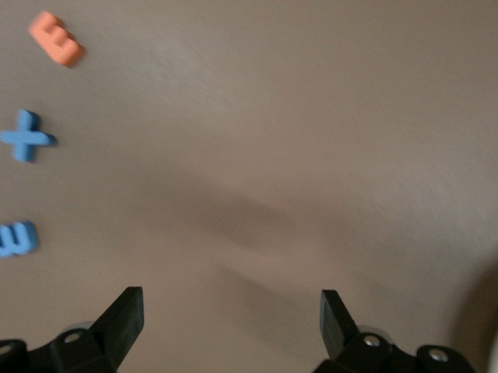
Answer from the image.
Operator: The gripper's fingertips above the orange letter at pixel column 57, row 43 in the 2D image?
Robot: No
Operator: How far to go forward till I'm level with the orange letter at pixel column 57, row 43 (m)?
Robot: About 0.060 m
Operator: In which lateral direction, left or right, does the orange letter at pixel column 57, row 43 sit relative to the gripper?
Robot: Left
